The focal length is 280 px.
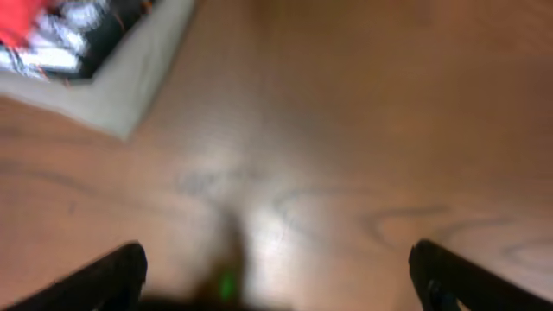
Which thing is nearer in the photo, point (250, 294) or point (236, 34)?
point (236, 34)

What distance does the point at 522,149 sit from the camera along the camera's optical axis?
313 mm

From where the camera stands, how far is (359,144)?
30.4 centimetres

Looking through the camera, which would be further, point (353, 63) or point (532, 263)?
point (532, 263)

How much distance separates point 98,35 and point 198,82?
9.3cm

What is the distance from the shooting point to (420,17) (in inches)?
10.55

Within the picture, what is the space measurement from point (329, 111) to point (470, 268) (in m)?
0.234

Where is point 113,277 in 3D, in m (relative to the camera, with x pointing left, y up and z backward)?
(0.046, -0.034, -0.077)

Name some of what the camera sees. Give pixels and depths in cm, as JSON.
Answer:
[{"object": "black printed garment", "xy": [70, 47], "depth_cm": 20.0}]

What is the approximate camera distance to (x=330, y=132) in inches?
11.74

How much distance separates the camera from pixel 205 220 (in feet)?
1.060

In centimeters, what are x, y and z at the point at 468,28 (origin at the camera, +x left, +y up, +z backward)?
(-18.6, 12.5, -27.2)

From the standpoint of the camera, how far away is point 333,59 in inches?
10.88

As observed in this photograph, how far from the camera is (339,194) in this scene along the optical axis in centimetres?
32.0

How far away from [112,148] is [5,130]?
10.5cm

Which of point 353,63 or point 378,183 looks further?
point 378,183

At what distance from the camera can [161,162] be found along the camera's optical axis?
0.300 metres

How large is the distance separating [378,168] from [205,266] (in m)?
0.237
